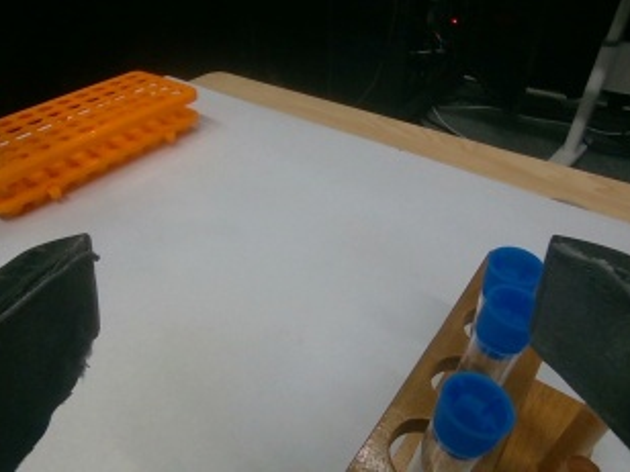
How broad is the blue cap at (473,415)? 2.0 cm
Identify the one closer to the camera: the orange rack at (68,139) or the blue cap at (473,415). the blue cap
